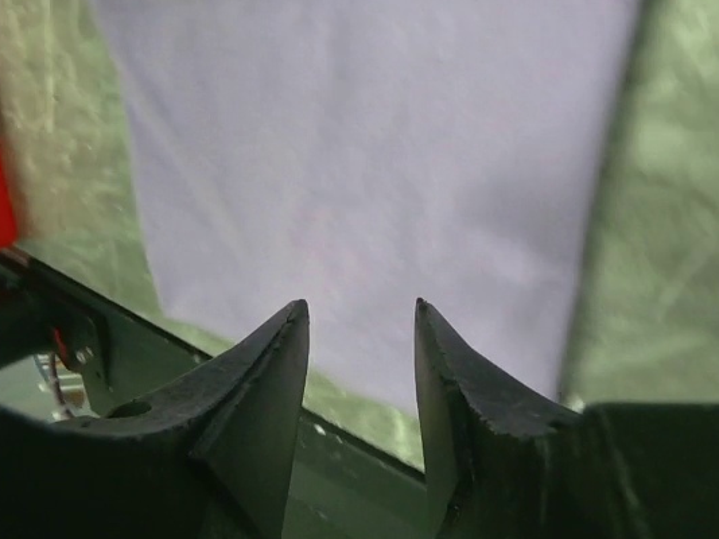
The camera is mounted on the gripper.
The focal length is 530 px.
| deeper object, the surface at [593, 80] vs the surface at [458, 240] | surface at [458, 240] |
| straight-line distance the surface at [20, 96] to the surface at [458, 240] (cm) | 34.6 |
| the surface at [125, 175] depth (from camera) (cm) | 33.2 |
